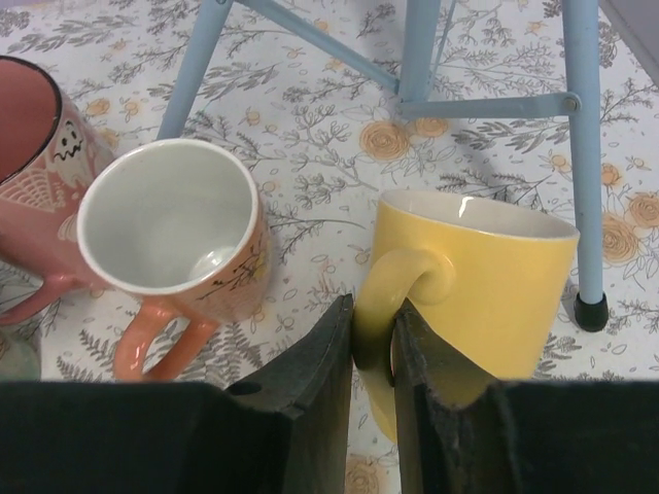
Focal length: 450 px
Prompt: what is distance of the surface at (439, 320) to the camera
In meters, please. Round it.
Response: approximately 0.15 meters

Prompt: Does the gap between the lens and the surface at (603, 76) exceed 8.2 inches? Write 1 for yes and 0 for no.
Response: 1

